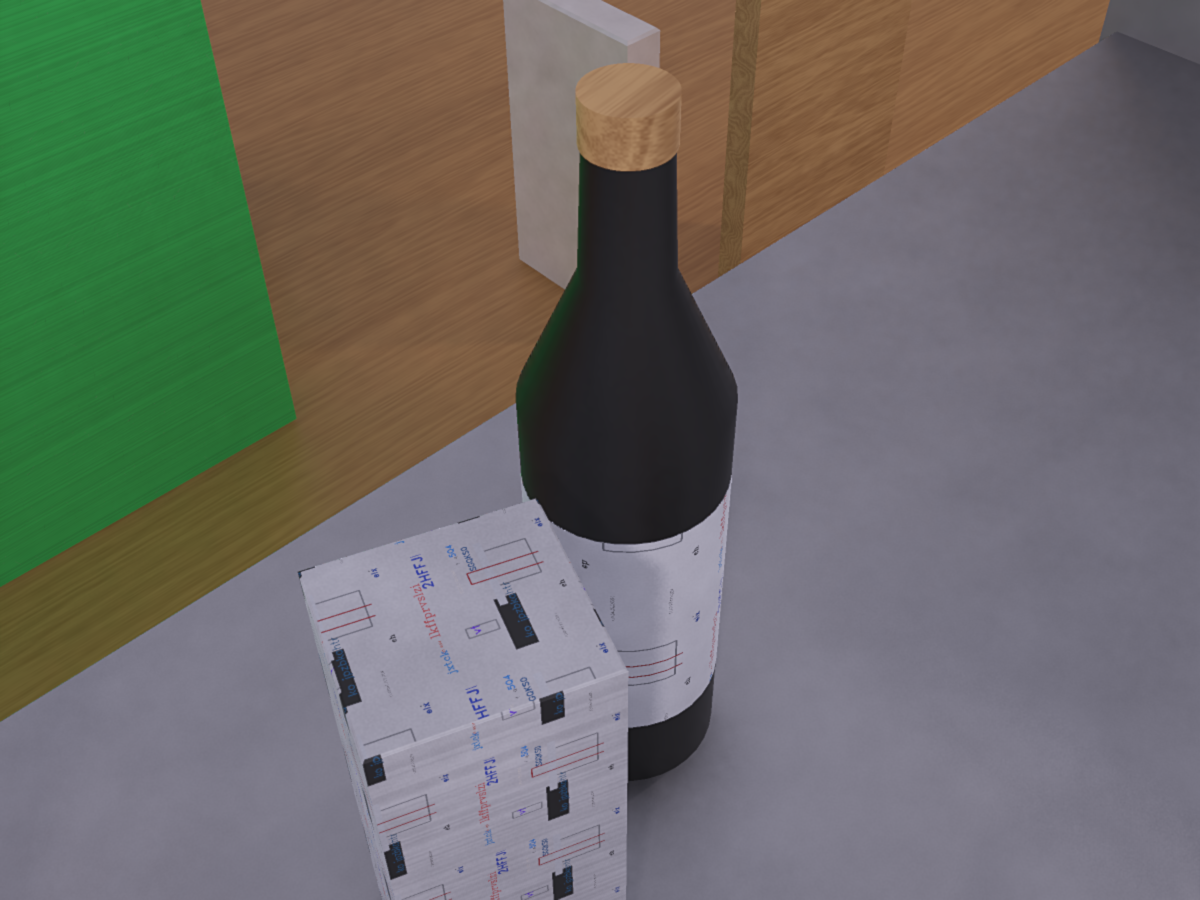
For this image, determine the depth of the bottle at (x=636, y=418). Measure in inches. Answer in JSON.
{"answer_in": 17.0}
For this image, determine the depth of the box at (x=477, y=712). Measure in inches. Answer in JSON.
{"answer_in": 14.1}
For this image, determine the depth of the spot at pixel (x=594, y=870). Measure in inches. Answer in JSON.
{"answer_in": 17.2}
For this image, determine the depth of the spot at pixel (x=713, y=546). Measure in inches. Answer in JSON.
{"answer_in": 19.2}
For this image, determine the depth of the spot at pixel (x=520, y=399). Measure in inches. Answer in JSON.
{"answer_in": 18.0}
For this image, determine the depth of the spot at pixel (x=264, y=138). Measure in inches. Answer in JSON.
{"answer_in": 98.4}
So how far away from us is the spot at pixel (x=904, y=321) in this picture? Measure in inches. Answer in JSON.
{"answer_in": 30.7}
Guess how far the spot at pixel (x=332, y=153) is from the lens. Measure in inches. Answer in JSON.
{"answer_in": 96.9}
